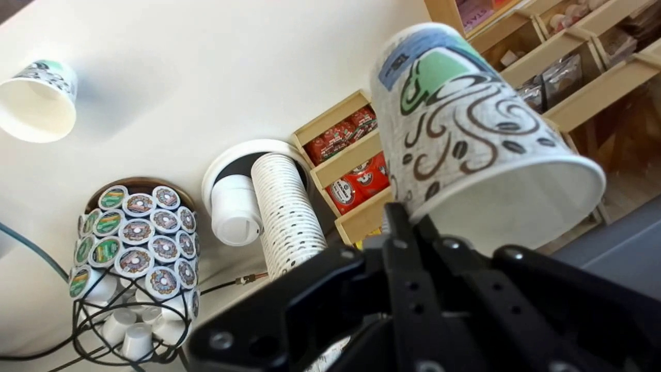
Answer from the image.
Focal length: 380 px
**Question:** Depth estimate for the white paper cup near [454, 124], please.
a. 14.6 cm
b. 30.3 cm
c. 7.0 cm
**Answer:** a

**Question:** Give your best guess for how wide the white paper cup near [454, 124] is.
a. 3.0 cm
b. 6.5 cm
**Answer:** b

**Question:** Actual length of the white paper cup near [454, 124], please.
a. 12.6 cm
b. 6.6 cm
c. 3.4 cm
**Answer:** a

